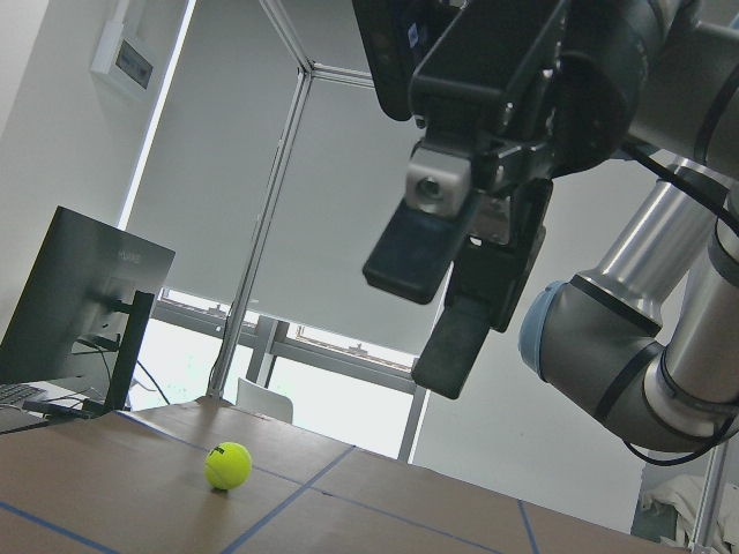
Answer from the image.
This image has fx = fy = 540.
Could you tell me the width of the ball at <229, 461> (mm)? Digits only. 66
